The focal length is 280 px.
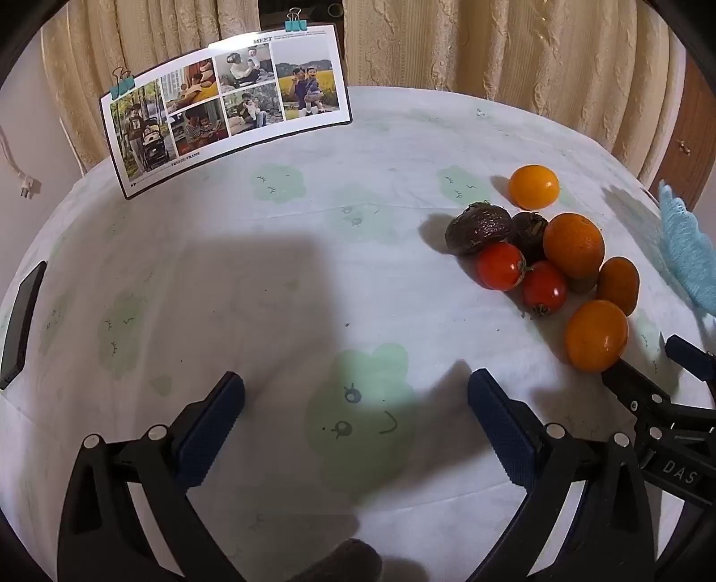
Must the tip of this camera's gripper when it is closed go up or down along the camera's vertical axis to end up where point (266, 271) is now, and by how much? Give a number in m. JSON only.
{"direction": "up", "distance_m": 0.048}

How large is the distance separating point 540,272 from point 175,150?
352 millimetres

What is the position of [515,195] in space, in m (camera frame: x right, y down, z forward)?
(0.132, -0.082, 0.188)

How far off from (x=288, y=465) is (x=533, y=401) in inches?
4.45

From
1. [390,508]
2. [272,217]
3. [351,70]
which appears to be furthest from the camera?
[351,70]

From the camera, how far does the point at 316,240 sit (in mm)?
165

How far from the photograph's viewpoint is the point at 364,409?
4.17 inches

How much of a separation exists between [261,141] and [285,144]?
0.116 feet

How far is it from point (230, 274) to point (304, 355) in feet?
0.23

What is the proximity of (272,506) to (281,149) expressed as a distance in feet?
0.97

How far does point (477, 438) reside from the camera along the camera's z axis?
0.10 meters

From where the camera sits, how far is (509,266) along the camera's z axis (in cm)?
12.7

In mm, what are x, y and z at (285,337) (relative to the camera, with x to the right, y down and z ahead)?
(-33, 20, 126)

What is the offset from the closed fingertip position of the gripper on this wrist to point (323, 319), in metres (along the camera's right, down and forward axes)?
(-0.015, -0.023, 0.001)

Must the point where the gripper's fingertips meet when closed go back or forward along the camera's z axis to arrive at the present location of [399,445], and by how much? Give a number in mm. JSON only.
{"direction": "back", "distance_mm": 34}

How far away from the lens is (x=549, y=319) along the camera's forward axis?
12.8 centimetres

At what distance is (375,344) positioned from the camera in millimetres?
123

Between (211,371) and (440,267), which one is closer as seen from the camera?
(211,371)

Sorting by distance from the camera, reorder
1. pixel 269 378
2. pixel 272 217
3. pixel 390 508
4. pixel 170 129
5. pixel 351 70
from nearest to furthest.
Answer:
pixel 390 508
pixel 269 378
pixel 272 217
pixel 170 129
pixel 351 70

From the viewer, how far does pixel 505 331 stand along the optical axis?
0.13 metres

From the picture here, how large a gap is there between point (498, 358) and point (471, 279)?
0.05 m

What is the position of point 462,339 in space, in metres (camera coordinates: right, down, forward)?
(0.052, 0.021, 0.124)

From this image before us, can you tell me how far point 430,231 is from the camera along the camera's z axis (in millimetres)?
169

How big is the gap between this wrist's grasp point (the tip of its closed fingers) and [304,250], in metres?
0.07

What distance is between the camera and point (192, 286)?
147 mm

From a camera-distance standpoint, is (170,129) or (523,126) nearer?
(170,129)

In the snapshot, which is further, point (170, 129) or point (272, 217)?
point (170, 129)
